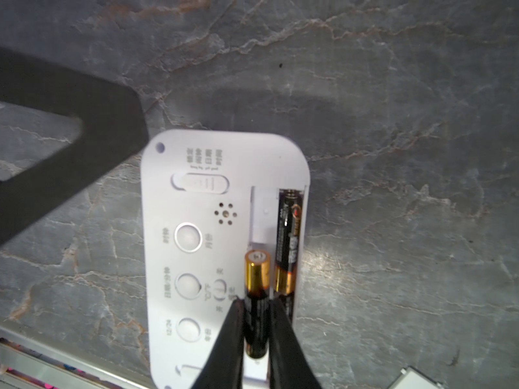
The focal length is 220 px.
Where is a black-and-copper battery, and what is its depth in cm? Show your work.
Location: (258, 258)
Edges: (255, 358), (258, 249)
Size in the image = √((258 − 255)² + (358 − 249)²) = 109 px
Physical size ≈ 4.2 cm
Depth = focal length × physical size ÷ size in the image = 220 × 4.2 ÷ 109 = 8.5 cm
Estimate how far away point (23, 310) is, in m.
0.190
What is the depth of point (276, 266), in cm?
9.7
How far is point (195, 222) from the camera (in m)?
0.097
